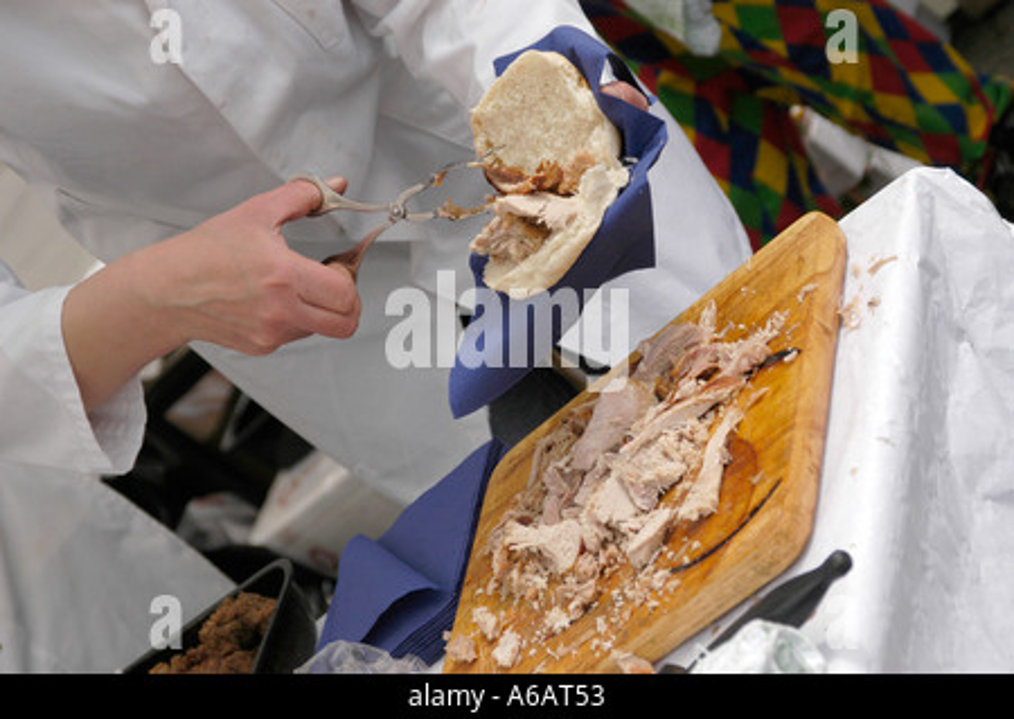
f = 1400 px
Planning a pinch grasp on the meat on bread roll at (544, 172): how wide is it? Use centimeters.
My estimate is 9.0 cm.
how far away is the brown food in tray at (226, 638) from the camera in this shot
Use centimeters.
101.2 cm or so.
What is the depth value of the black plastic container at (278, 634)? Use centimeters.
98.7 cm or so.
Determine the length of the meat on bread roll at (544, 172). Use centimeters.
I'd put the meat on bread roll at (544, 172) at 15.4 cm.
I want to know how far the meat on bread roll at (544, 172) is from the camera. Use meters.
It's roughly 0.884 m from the lens.
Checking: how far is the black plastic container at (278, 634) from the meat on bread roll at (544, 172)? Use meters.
It's about 0.377 m.
